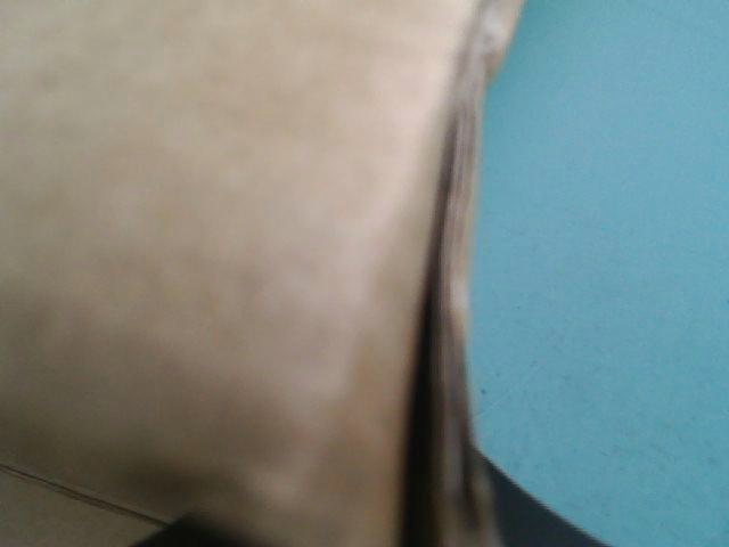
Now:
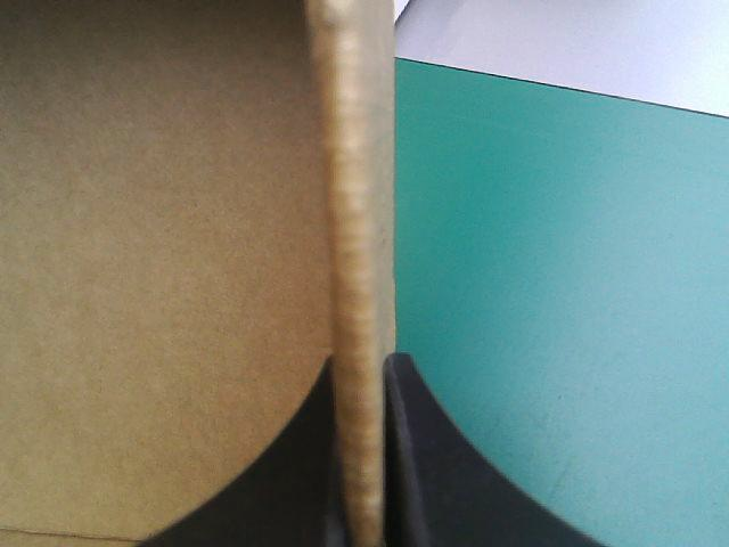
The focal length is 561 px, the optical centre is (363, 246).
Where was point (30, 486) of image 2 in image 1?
out of view
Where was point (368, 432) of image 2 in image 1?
moved
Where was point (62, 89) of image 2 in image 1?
out of view
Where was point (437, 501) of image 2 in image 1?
on the gripper
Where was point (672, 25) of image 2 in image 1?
out of view
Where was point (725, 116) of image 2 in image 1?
out of view
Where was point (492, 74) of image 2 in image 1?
out of view
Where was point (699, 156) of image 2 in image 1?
out of view
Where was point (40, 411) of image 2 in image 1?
out of view
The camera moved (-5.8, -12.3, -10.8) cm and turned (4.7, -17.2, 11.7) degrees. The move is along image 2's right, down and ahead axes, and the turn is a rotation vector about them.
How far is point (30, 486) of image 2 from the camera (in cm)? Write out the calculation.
Match in image 1: out of view, so can't triangulate
Estimated depth ≈ 17.8 cm
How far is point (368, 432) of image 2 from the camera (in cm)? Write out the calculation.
Match in image 1: it moved, so can't triangulate
Estimated depth ≈ 8.7 cm
